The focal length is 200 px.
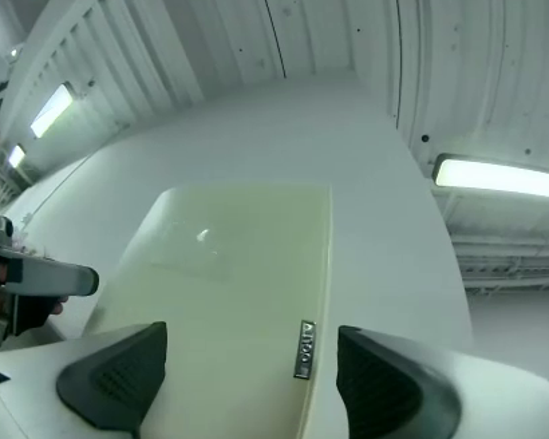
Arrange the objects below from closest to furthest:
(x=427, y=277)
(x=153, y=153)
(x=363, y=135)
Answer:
(x=427, y=277)
(x=363, y=135)
(x=153, y=153)

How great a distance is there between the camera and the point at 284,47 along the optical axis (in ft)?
3.578

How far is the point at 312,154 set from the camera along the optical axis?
45.8 centimetres

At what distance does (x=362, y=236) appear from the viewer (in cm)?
27.6

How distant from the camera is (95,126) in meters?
1.617

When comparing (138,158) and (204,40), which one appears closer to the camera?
(138,158)

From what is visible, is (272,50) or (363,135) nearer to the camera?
(363,135)

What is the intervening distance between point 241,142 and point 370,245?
1.613 ft

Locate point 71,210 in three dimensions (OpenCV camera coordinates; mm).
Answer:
(-862, -38, 619)

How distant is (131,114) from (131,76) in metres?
0.374

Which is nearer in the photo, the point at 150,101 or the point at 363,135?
the point at 363,135

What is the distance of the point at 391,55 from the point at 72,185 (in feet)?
7.186

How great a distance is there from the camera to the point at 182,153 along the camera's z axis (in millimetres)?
670

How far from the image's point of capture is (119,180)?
2.185 ft

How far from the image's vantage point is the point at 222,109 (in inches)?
37.39

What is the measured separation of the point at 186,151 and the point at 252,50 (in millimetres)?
1011

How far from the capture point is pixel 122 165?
787 millimetres

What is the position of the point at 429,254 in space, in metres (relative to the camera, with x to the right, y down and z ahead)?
(0.201, 0.045, 0.232)

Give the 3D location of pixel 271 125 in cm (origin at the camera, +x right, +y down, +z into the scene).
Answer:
(-0.7, -31.7, 64.4)

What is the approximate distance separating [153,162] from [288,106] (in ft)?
1.900

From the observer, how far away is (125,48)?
1.079 meters

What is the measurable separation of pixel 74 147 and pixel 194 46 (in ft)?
7.508

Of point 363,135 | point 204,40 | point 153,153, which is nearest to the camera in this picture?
point 363,135
